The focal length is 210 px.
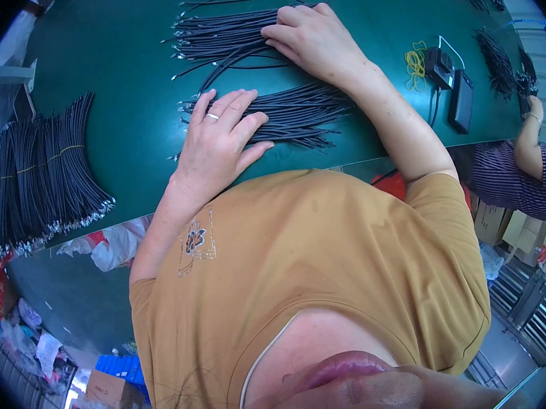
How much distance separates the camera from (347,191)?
0.221 metres

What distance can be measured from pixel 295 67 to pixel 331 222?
9.23 inches

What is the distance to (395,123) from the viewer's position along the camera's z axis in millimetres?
238

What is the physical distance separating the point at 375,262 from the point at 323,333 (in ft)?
0.246

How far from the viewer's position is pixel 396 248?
0.171 m

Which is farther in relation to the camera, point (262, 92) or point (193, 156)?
point (262, 92)

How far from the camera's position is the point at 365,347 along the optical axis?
0.122 metres

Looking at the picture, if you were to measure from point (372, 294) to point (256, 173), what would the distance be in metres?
0.222

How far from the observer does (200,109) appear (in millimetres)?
244

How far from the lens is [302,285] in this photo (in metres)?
0.167

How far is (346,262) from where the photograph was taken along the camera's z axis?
0.171 metres

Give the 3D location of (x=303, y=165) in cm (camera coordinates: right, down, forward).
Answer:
(4.6, -6.1, 32.4)

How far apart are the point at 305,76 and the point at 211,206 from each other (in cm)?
23.0

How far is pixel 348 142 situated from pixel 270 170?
0.139m

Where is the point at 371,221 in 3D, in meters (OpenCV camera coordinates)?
(0.101, 0.017, 0.202)

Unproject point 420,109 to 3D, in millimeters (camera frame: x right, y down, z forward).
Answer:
(289, -191, 312)

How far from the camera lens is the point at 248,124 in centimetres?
24.2

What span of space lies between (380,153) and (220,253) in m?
0.315

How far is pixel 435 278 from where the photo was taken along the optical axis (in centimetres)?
13.8
